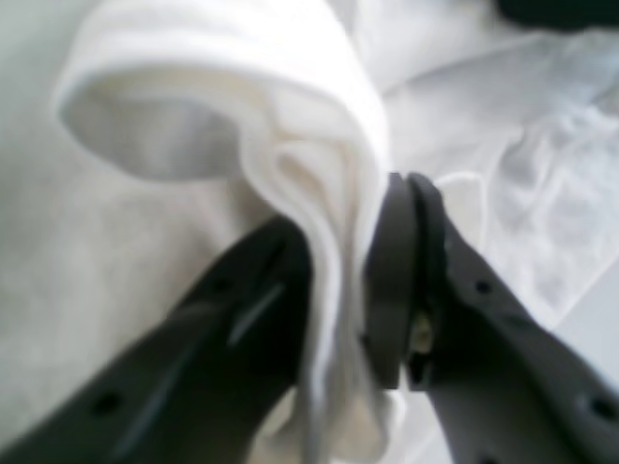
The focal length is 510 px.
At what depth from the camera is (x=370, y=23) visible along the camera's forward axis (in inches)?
6.87

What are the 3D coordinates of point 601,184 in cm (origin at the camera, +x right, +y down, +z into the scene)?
(11.8, -1.9, 19.5)

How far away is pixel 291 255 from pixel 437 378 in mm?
35

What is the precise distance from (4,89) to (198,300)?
10.7 cm

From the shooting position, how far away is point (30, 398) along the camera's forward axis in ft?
0.494

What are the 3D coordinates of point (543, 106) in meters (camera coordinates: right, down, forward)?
(0.093, -0.050, 0.194)

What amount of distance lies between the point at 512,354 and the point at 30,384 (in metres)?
0.139

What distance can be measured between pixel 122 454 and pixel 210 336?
0.021m

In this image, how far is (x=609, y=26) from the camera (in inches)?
6.91

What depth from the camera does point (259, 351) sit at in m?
0.085

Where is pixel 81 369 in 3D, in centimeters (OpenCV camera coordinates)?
(-6.6, 4.0, 15.3)

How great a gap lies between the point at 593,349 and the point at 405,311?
150mm

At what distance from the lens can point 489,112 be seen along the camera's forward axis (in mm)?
190

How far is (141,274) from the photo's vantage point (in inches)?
5.82

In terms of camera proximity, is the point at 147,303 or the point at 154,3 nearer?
the point at 154,3

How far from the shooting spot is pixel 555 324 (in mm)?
185

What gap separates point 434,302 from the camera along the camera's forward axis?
3.49 inches

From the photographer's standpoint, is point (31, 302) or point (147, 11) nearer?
point (147, 11)

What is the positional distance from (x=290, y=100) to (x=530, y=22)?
0.457 ft

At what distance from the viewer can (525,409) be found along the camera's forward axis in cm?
6.2

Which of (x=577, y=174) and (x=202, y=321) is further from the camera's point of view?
(x=577, y=174)
